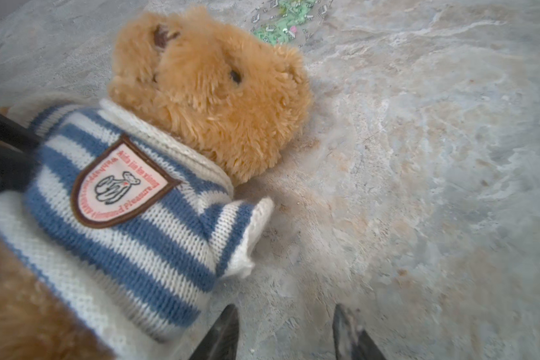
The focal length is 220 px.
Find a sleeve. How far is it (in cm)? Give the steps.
Pixel: (242, 219)
Edges: (213, 227), (256, 241)
Size in the image = sqrt((256 - 213)^2 + (241 - 227)^2) = 45 px
Real size ≈ 2.2 cm
Distance from the camera = focal length * real size / size in the image = 220 * 2.2 / 45 = 10.8 cm
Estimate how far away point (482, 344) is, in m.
0.13
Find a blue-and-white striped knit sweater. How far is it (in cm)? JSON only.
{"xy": [134, 273], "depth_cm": 8.6}
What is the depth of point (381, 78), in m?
0.22
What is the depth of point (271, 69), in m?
0.14
